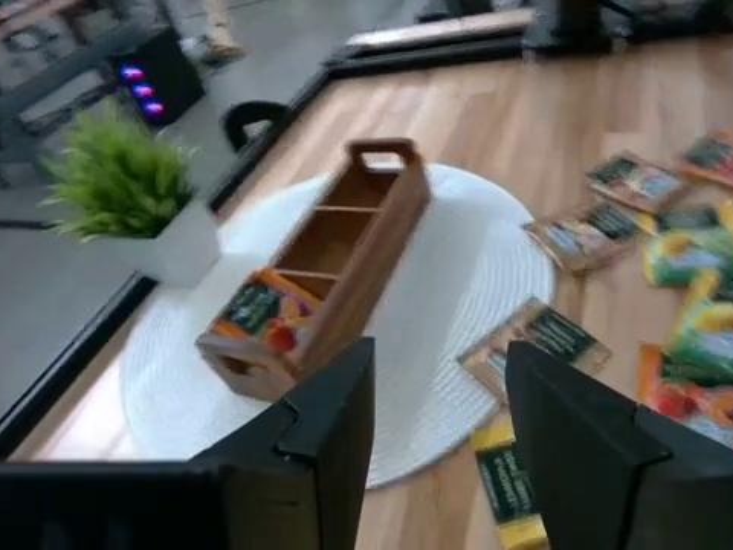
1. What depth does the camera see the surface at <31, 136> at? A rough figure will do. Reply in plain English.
Roughly 3.5m from the viewpoint.
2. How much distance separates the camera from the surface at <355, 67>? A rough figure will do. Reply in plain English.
Estimated at 0.8m.
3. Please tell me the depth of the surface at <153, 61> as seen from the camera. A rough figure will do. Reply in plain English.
Looks like 3.5m.
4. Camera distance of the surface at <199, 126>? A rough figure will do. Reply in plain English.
The depth is 3.3m.
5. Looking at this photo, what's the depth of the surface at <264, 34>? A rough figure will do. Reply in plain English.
I'd estimate 4.4m.
